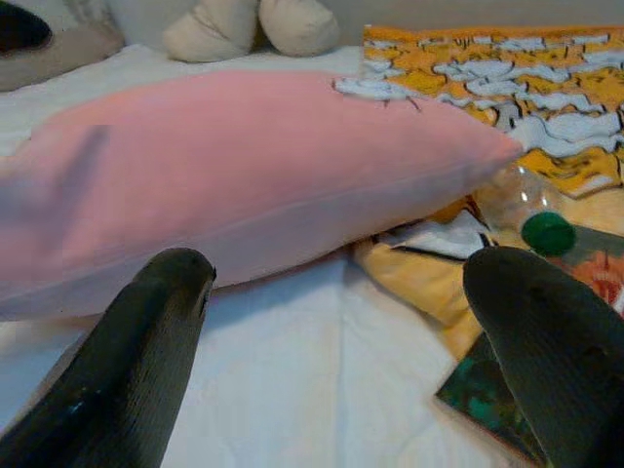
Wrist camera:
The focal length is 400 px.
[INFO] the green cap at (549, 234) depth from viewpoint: 0.283 m
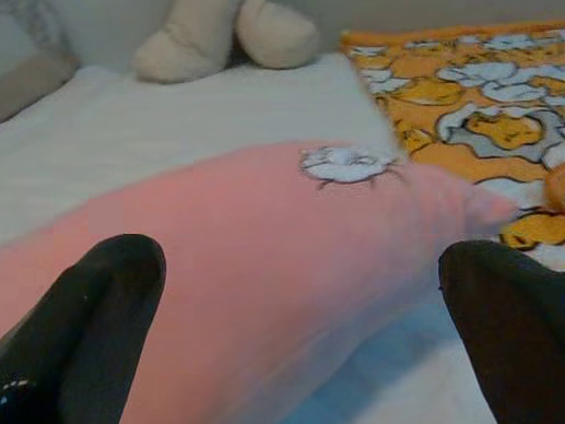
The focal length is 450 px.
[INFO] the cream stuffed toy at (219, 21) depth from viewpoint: 1.062 m
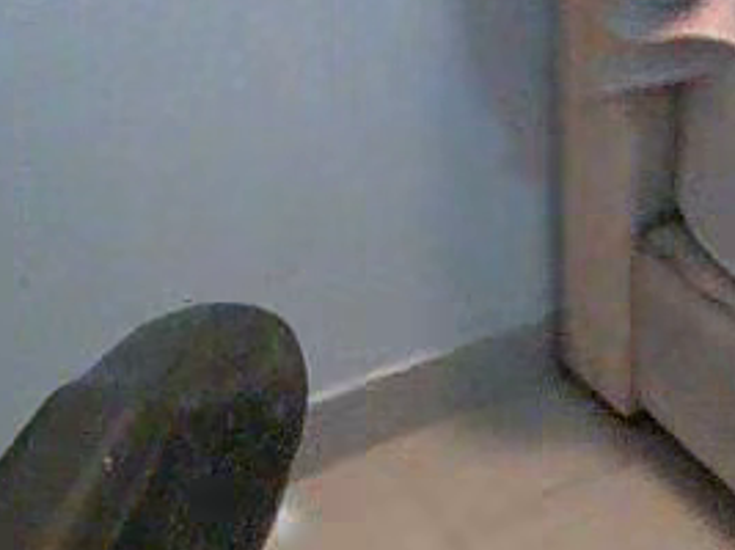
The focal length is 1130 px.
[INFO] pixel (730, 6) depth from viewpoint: 0.876 m
